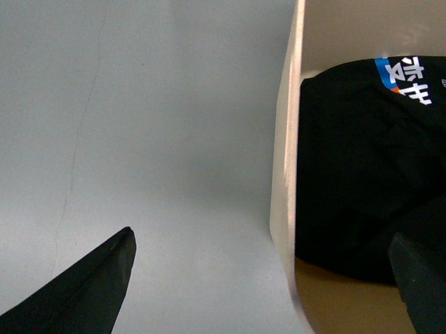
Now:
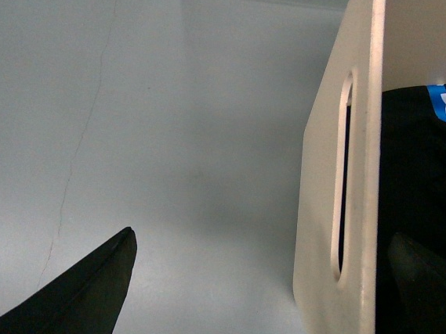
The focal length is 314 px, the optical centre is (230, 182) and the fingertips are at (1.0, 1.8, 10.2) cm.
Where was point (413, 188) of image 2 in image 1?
[362, 141]
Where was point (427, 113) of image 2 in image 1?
[374, 82]
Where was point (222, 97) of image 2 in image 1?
[207, 76]
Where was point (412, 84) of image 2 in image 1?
[363, 57]
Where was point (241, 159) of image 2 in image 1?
[226, 132]
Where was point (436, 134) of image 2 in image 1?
[381, 99]
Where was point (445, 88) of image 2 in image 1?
[388, 61]
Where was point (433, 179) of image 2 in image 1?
[378, 134]
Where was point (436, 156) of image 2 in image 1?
[381, 115]
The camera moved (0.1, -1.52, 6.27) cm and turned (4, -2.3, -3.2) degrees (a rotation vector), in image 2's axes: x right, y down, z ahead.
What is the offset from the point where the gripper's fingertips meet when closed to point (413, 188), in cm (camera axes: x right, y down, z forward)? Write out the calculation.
Match in image 1: (362, 141)
Lens distortion: small
With the camera's turn undone = (362, 141) rotated by (-4, 2.3, 3.2) degrees = (378, 170)
Shift in x = 378 - 413 = -35 px
Pixels from centre = 378 - 230 = 148 px
Depth = (focal length × move right - pixels from centre × move ahead) / shift = (314 × 0.1 - 148 × 6.27) / (-35) = (31.4 - 927.96) / (-35) = -896.56 / (-35) = 25.6 cm
Right of the camera = (x - centre x) × depth / focal length = (413 - 230) × 25.6 / 314 = 14.9 cm
Down from the camera = (y - centre y) × depth / focal length = (188 - 182) × 25.6 / 314 = 0.5 cm
Offset = (right, down, depth) - fingertips = (14.9, 0.5, 25.6) - (1.0, 1.8, 10.2) = (13.9, -1.3, 15.4) cm
Would the fingertips close on that exact spot? no
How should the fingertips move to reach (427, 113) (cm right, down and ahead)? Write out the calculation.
Match in image 1: (374, 82)
Lens distortion: small
With the camera's turn undone = (374, 82) rotated by (-4, 2.3, 3.2) degrees = (391, 112)
Shift in x = 391 - 427 = -36 px
Pixels from centre = 391 - 230 = 161 px
Depth = (focal length × move right - pixels from centre × move ahead) / shift = (314 × 0.1 - 161 × 6.27) / (-36) = (31.4 - 1009.47) / (-36) = -978.07 / (-36) = 27.2 cm
Right of the camera ≈ 17.3 cm
Down from the camera ≈ -6.1 cm
Offset = (right, down, depth) - fingertips = (17.3, -6.1, 27.2) - (1.0, 1.8, 10.2) = (16.3, -7.9, 17.0) cm
Would the fingertips close on that exact spot? no
